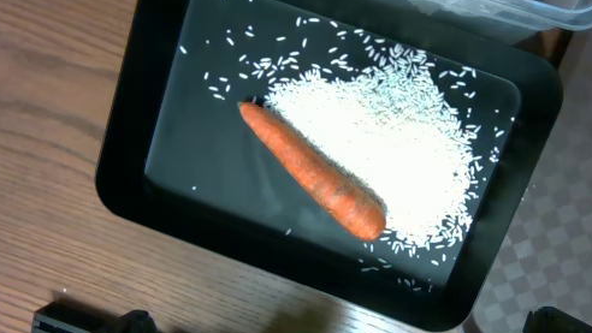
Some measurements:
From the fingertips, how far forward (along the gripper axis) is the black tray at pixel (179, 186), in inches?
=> 8.0in
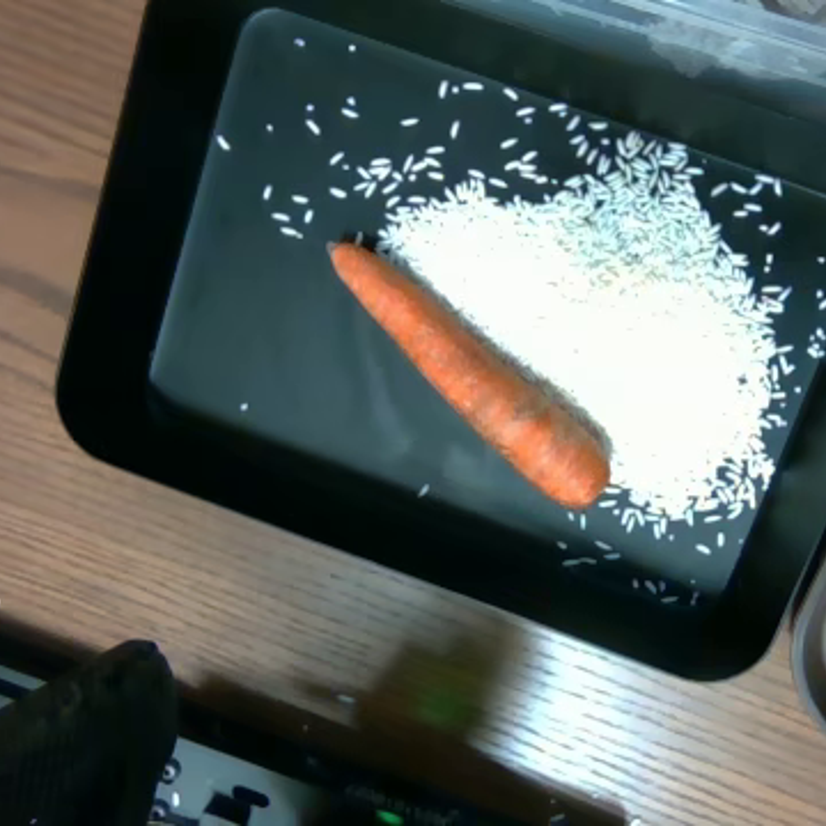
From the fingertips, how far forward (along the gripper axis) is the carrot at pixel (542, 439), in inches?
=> 6.5in
